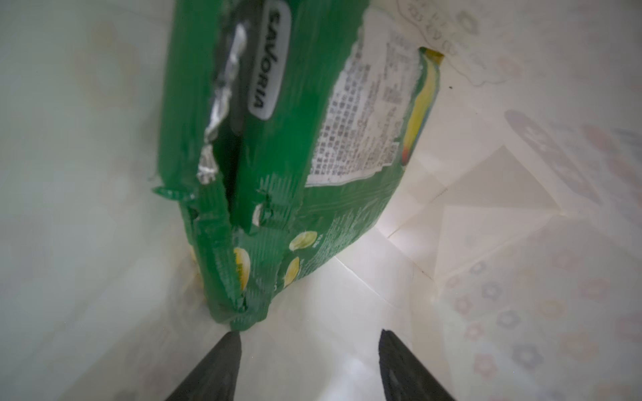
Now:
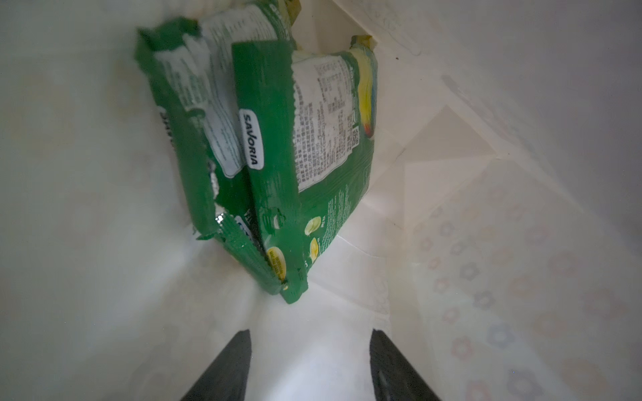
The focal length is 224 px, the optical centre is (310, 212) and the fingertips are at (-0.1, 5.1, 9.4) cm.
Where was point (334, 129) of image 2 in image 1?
[378, 126]
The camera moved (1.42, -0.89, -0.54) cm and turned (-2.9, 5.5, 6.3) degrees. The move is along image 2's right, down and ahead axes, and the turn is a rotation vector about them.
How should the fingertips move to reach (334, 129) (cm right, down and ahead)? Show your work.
Same point in image 1: (378, 126)
Lens distortion: small
With the camera's turn undone = (378, 126) rotated by (2.9, -5.5, -6.3) degrees = (346, 109)
Parallax in y = 109 − 129 = -20 px
Pixels from centre = 109 − 212 = -103 px
Depth = (focal length × move down − pixels from centre × move ahead) ÷ parallax = (224 × (-0.89) − (-103) × (-0.54)) ÷ (-20) = (-199.36 − 55.62) ÷ (-20) = -254.98 ÷ (-20) = 12.7 cm
Right of the camera ≈ 1.4 cm
Down from the camera ≈ -4.5 cm
Offset = (right, down, depth) − fingertips = (1.4, -4.5, 12.7) − (-0.1, 5.1, 9.4) = (1.5, -9.6, 3.3) cm
Between the fingers? no
